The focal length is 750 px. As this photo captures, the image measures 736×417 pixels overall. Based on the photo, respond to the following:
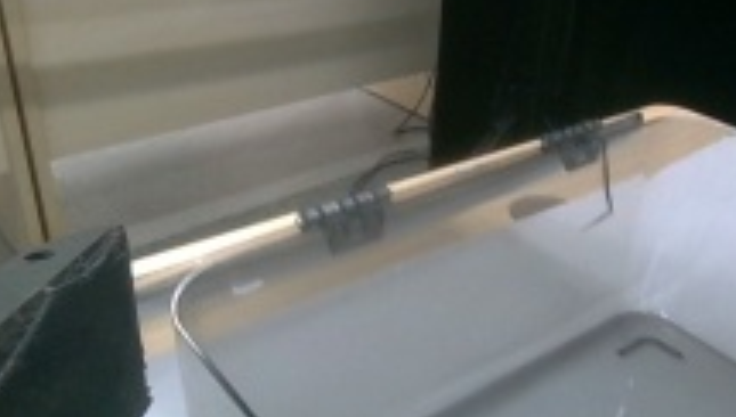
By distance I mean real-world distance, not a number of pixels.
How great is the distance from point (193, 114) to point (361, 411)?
4.431 ft

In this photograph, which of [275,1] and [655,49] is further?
[275,1]

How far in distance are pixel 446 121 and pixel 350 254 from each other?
1294 mm

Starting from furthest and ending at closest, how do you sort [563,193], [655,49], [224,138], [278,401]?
[224,138]
[655,49]
[563,193]
[278,401]

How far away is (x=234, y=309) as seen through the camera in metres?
0.20

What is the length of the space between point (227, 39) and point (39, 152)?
0.41m

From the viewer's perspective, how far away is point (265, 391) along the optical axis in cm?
22.7

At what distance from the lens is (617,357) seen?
1.023ft

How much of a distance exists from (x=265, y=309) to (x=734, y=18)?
1244mm

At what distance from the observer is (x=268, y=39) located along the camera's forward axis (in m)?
1.56

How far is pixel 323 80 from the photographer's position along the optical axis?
1.69 metres

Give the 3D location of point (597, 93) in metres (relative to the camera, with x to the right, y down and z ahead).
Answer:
(0.469, -0.234, 1.489)

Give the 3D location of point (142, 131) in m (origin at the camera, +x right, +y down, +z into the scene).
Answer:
(-0.442, -0.152, 1.491)

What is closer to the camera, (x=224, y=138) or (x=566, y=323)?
(x=566, y=323)

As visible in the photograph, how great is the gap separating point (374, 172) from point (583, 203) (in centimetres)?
163.0

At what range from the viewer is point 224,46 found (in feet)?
4.95

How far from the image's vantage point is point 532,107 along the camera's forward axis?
4.960ft

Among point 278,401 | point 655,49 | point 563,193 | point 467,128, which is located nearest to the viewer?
point 278,401

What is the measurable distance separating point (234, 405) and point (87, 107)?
1363 millimetres

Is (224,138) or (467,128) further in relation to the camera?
(224,138)

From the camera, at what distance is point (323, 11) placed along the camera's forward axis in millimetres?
1605

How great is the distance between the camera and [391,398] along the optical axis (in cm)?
26.6

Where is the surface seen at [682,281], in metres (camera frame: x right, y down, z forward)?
(0.140, 0.033, 0.320)
